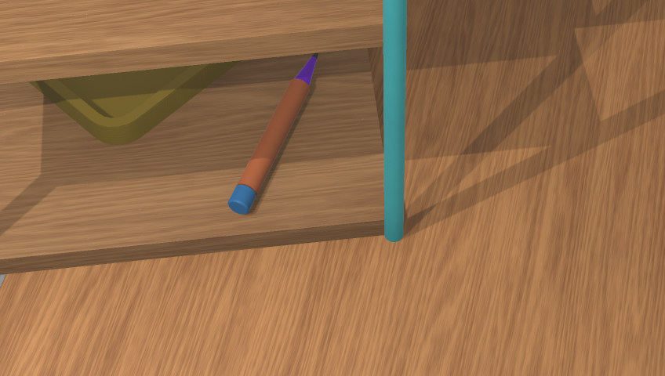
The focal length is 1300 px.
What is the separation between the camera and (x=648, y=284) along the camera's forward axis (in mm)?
768

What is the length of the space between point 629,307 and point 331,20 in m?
0.259

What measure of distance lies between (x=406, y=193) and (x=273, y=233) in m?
0.091

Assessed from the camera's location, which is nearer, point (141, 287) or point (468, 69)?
point (141, 287)

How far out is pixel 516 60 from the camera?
874 mm

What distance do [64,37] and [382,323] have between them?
25.1 cm

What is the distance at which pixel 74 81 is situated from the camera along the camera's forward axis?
85.1cm

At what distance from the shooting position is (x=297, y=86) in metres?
0.827

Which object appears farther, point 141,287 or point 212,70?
point 212,70

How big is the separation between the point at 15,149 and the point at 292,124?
177 mm

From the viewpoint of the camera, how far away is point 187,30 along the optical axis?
645 millimetres

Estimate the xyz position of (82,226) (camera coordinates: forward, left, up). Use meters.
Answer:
(0.787, 0.151, -0.023)

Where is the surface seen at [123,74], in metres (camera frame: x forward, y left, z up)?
(0.853, 0.137, 0.075)

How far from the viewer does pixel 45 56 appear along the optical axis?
2.092 ft

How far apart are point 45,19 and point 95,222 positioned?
0.172 meters

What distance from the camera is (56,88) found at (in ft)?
2.713

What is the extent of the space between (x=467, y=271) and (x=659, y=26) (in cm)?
24.0

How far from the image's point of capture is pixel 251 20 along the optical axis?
2.122 ft

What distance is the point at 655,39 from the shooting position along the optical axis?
880 mm

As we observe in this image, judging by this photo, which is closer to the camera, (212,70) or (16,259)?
(16,259)

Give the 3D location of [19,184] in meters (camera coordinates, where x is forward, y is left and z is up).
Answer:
(0.807, 0.194, 0.002)
